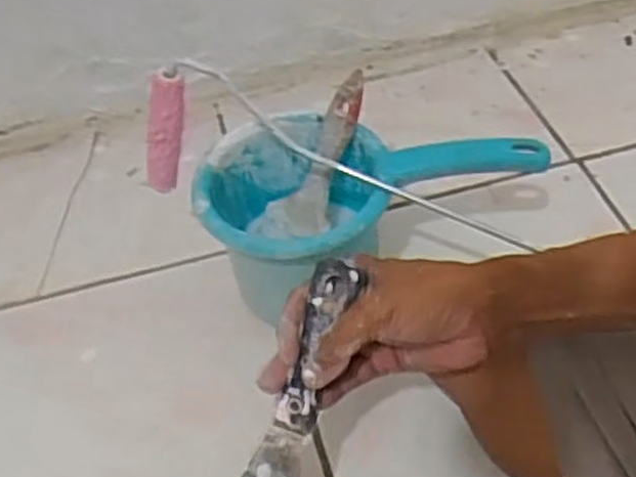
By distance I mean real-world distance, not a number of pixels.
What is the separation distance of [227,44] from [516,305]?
0.549 m

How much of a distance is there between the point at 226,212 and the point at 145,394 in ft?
0.521

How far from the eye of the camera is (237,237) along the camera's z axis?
0.567 metres

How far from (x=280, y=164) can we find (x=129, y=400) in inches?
8.77

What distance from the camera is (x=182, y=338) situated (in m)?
0.664

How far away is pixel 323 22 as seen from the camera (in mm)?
878

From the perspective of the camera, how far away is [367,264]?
0.469 meters

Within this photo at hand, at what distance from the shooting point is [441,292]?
1.408 ft

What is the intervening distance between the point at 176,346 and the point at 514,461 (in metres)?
0.291

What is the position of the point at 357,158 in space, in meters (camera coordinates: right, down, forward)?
(0.031, -0.063, 0.635)

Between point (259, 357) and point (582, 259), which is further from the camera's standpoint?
point (259, 357)

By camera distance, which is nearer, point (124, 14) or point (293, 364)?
point (293, 364)

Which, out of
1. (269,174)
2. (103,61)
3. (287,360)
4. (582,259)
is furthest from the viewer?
(103,61)

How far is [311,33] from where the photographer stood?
34.90 inches

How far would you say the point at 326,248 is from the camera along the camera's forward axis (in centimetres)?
55.6

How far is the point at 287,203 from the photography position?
2.167 feet

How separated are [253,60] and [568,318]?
568 millimetres

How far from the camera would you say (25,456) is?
1.985 feet

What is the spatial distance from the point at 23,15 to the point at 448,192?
1.446 ft

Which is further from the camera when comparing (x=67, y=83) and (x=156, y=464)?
(x=67, y=83)

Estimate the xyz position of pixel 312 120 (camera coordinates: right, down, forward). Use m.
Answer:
(-0.004, -0.094, 0.646)

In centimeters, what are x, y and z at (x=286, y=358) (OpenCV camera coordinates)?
(-1.8, 6.8, 45.9)

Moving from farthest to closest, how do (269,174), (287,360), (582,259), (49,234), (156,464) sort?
(49,234), (269,174), (156,464), (287,360), (582,259)
